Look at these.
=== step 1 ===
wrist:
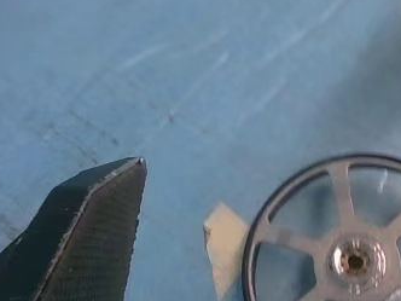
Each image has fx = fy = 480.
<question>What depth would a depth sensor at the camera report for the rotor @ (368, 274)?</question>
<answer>166mm</answer>
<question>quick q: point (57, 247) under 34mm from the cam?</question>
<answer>no</answer>
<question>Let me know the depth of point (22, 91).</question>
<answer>236mm</answer>
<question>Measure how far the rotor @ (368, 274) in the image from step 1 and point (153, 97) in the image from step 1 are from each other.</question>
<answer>122mm</answer>
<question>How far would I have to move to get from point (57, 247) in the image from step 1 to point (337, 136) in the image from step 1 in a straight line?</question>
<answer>155mm</answer>
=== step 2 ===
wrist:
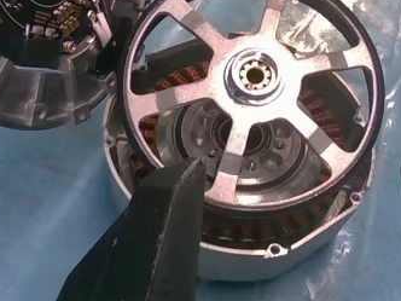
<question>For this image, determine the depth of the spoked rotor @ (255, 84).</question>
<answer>146mm</answer>
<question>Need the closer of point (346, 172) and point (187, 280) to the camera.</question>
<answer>point (187, 280)</answer>
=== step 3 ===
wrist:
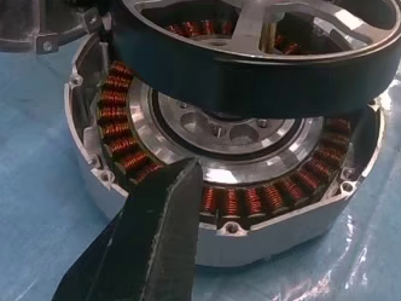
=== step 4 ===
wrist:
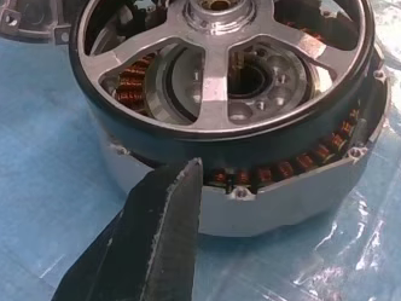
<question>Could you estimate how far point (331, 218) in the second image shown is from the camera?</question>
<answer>149mm</answer>
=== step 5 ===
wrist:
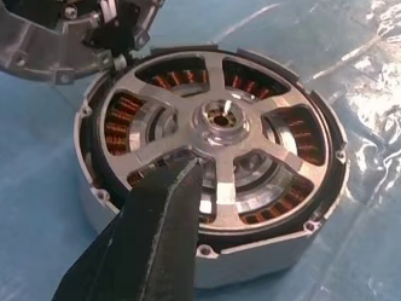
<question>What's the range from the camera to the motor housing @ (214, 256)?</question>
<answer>133mm</answer>
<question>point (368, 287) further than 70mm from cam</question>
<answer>yes</answer>
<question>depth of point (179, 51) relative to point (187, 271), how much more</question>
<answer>87mm</answer>
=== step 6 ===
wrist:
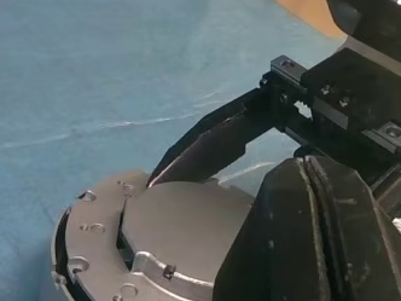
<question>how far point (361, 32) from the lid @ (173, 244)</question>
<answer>106mm</answer>
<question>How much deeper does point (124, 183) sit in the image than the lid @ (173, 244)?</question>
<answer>27mm</answer>
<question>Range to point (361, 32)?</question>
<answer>177mm</answer>
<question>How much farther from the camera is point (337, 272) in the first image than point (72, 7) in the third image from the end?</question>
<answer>24mm</answer>
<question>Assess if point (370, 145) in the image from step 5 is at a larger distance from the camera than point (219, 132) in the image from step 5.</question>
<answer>yes</answer>
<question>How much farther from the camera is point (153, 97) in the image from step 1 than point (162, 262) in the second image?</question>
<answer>152mm</answer>
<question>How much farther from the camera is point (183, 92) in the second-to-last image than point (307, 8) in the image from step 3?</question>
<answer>42mm</answer>
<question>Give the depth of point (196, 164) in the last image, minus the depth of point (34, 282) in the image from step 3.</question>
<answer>64mm</answer>
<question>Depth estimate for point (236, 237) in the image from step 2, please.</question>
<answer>143mm</answer>
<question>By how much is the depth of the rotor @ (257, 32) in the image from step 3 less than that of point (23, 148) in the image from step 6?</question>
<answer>117mm</answer>
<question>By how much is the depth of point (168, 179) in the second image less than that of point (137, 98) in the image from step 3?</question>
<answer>54mm</answer>
